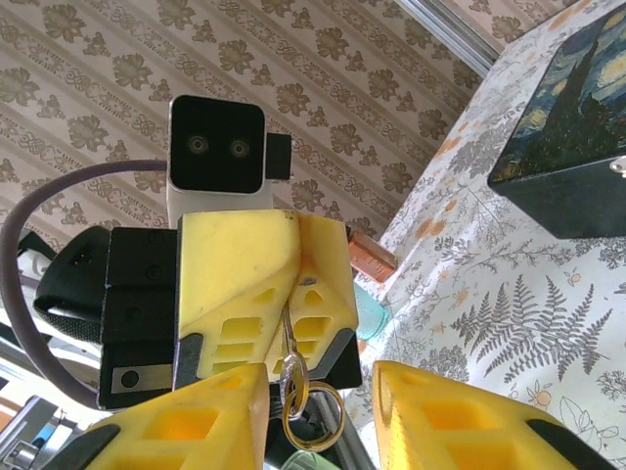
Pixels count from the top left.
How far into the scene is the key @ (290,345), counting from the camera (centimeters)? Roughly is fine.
11 centimeters or so.

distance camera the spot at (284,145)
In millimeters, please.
The camera is 181 millimeters from the spot at (284,145).

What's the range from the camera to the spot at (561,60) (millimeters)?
The spot at (561,60) sits about 343 millimeters away.

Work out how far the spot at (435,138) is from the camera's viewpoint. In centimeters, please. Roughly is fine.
Close to 83 centimeters.

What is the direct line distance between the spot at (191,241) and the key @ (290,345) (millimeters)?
Around 39 millimeters, point to point.

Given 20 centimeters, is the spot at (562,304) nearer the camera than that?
no

